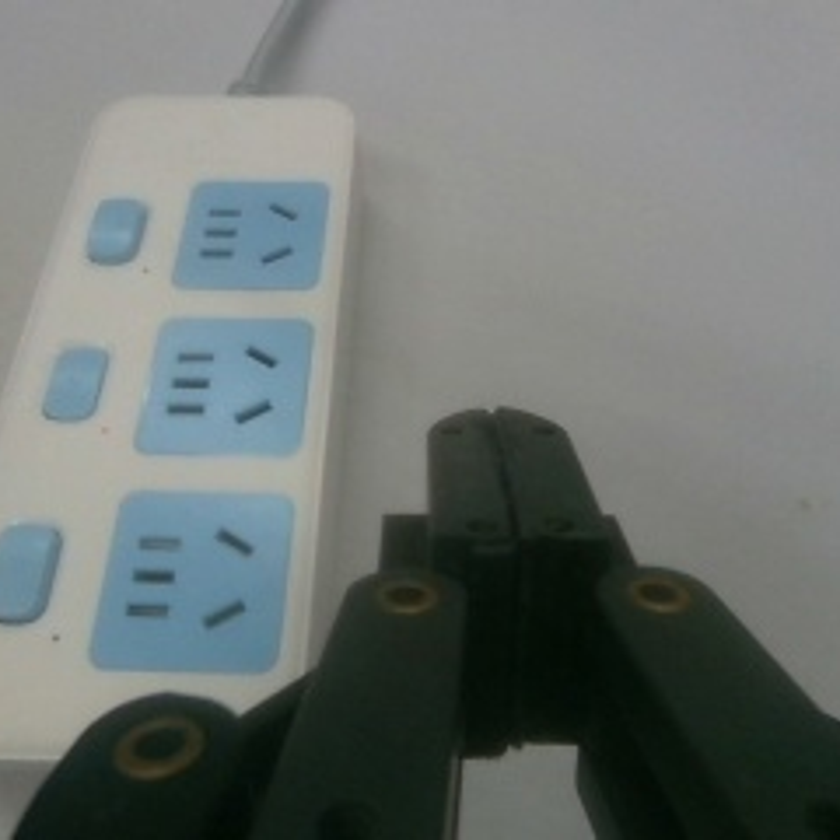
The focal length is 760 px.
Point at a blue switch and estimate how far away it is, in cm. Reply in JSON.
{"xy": [29, 544], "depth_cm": 14.3}
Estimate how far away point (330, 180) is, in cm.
19.0
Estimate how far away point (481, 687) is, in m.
0.077
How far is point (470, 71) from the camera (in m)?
0.251
